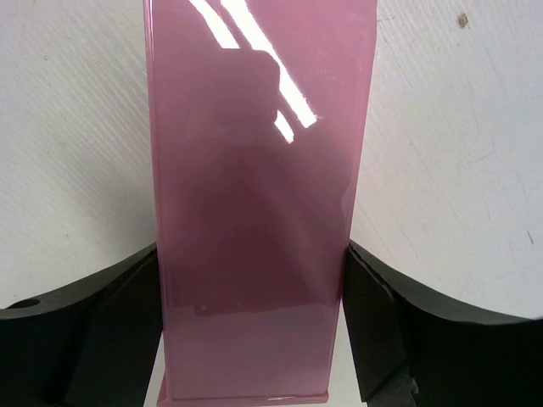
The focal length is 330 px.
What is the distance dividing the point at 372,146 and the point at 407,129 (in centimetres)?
2.1

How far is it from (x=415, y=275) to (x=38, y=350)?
209 mm

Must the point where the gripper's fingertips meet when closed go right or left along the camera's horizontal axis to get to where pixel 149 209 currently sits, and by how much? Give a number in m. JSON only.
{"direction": "left", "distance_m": 0.063}

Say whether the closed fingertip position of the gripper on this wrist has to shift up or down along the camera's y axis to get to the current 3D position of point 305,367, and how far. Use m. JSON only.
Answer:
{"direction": "down", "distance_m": 0.051}

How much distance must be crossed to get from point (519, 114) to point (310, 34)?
15.5cm

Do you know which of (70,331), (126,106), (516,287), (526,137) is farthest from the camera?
(516,287)

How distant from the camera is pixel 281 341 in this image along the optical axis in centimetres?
13.4

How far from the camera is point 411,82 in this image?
0.176m

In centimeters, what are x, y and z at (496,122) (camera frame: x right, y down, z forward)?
(12.8, -4.9, 18.7)

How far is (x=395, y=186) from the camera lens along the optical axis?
19.5 centimetres

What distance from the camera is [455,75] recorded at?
0.176m

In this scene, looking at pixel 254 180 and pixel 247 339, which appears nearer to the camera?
pixel 254 180

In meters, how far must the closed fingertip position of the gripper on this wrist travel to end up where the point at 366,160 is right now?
0.084

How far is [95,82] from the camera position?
0.165 meters

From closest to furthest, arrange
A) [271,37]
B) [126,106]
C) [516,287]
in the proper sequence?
[271,37]
[126,106]
[516,287]

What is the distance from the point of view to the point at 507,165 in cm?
19.6

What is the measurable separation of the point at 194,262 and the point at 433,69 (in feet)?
0.515

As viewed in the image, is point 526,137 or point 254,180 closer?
point 254,180

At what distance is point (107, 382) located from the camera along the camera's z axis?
85 mm

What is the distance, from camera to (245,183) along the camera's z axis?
0.368 feet

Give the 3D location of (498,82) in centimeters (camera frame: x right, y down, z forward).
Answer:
(12.4, -6.9, 17.9)

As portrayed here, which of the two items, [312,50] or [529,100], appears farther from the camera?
[529,100]

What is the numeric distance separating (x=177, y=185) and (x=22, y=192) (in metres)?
0.126

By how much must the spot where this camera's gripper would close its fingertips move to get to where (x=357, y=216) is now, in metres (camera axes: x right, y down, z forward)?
(0.058, -0.012, 0.050)

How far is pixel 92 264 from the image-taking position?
0.197 meters

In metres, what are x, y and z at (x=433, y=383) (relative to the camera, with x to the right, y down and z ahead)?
(0.032, 0.035, 0.066)

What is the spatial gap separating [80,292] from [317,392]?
11.0 centimetres
